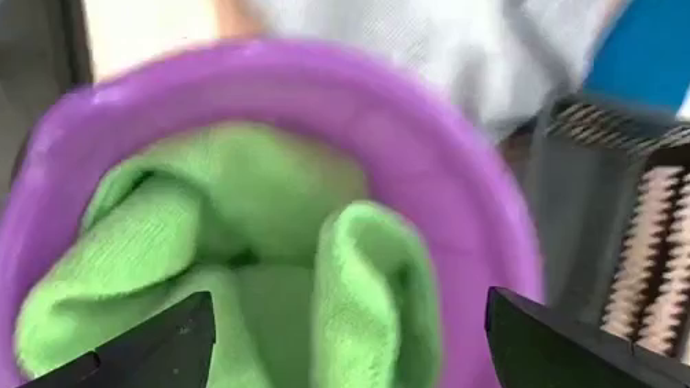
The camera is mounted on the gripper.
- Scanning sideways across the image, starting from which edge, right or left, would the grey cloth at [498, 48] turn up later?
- Left
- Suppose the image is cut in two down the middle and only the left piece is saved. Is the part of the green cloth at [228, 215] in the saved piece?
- Yes
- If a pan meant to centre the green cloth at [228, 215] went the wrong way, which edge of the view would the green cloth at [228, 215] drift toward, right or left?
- Left
